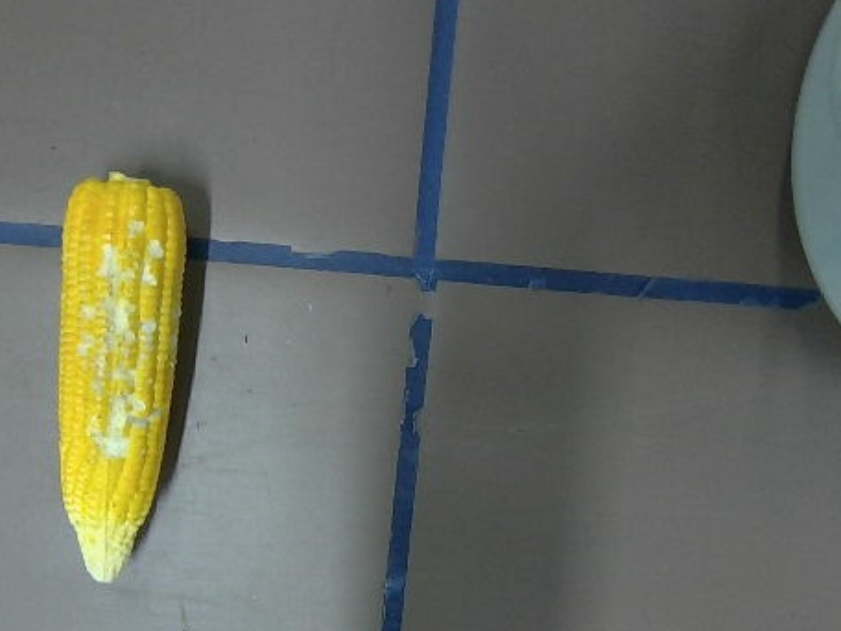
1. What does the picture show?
A yellow ear of corn lies on a grey surface marked with crossing strips of blue tape, with part of a pale blue-green rounded object at the right edge.
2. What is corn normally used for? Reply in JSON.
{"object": "corn", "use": "eating as food"}
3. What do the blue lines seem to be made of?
Adhesive tape
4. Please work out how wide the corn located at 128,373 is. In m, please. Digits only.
0.049
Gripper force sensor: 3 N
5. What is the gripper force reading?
3 N
